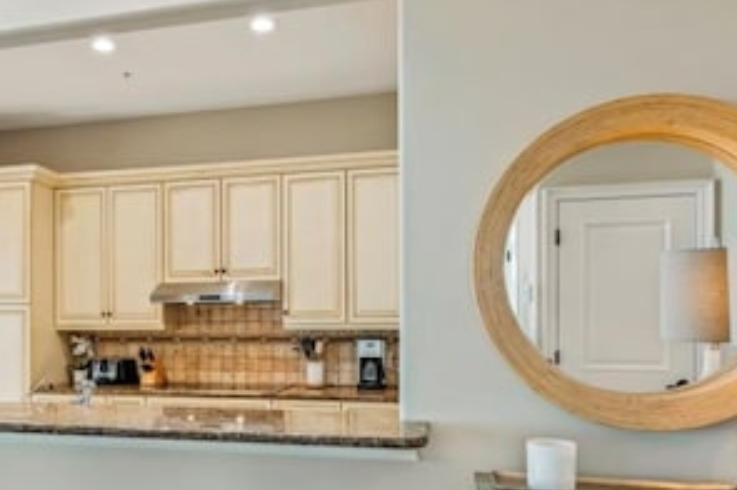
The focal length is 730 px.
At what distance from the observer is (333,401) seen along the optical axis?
4289 millimetres

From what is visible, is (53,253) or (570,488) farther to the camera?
(53,253)

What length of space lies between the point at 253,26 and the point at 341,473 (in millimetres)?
2373

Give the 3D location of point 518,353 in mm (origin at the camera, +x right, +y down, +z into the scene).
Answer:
(410, 316, 2142)

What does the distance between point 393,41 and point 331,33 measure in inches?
14.4

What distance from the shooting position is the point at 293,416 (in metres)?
2.36

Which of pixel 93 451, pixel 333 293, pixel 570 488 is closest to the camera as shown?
pixel 570 488

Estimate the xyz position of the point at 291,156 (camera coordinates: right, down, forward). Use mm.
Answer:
(-560, -598, 5047)

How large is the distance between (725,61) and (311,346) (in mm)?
3279

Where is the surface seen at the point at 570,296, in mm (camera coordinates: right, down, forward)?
(567, 157, 2217)

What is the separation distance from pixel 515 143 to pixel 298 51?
2.22 metres

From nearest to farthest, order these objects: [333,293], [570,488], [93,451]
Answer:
[570,488]
[93,451]
[333,293]

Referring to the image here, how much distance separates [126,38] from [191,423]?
7.93ft

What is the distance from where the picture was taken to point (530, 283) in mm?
2206

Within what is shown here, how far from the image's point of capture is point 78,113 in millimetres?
5069

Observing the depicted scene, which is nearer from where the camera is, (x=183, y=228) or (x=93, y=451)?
(x=93, y=451)

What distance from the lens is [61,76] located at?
428 centimetres

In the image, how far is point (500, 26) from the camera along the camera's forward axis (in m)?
2.26

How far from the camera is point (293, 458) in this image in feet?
7.30

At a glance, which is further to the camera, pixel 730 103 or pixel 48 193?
pixel 48 193

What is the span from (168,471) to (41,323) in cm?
294

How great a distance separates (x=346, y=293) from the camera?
4.60m

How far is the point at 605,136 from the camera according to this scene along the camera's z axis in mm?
2175
